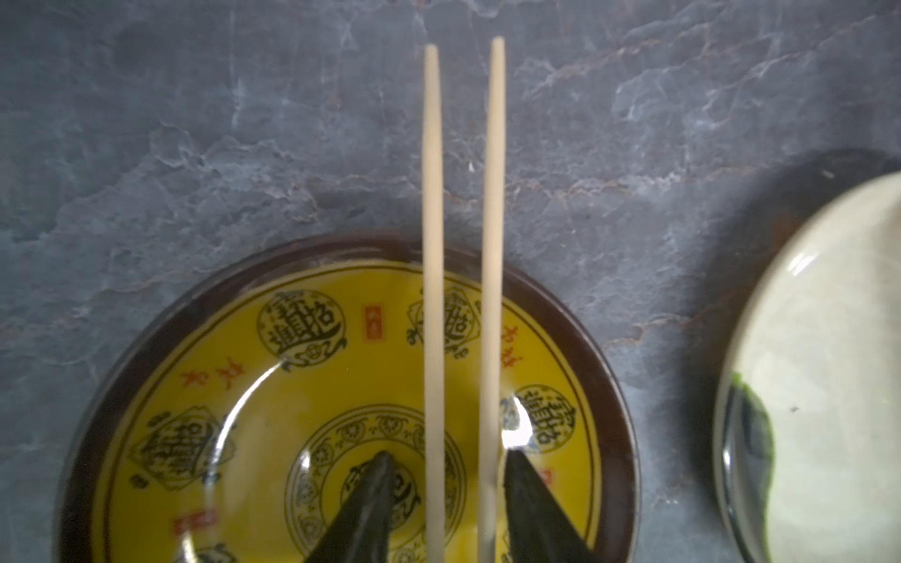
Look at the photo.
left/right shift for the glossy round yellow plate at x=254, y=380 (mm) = 54 to the left
